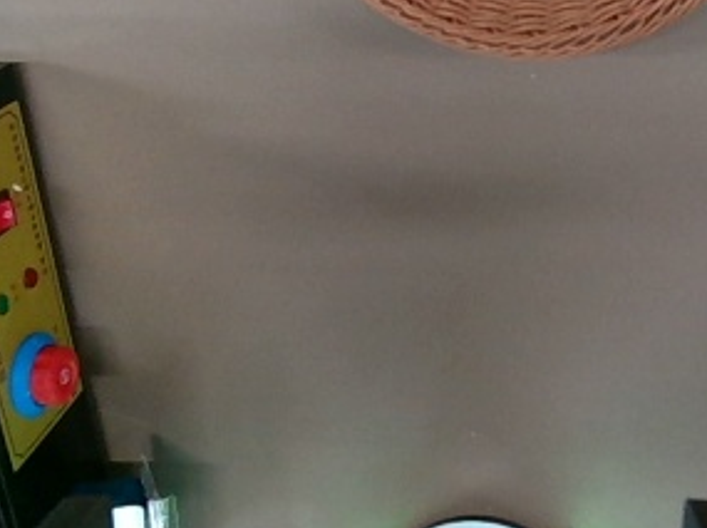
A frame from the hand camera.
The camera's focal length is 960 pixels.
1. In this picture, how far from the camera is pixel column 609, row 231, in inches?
approx. 24.3 inches
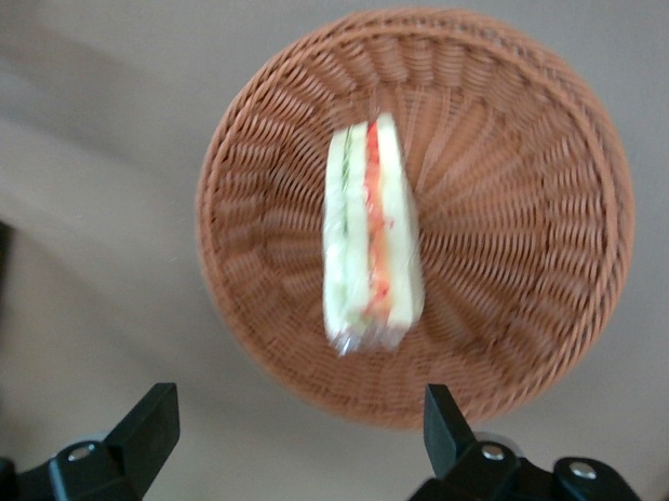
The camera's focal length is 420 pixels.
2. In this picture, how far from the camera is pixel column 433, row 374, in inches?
approx. 13.3 inches
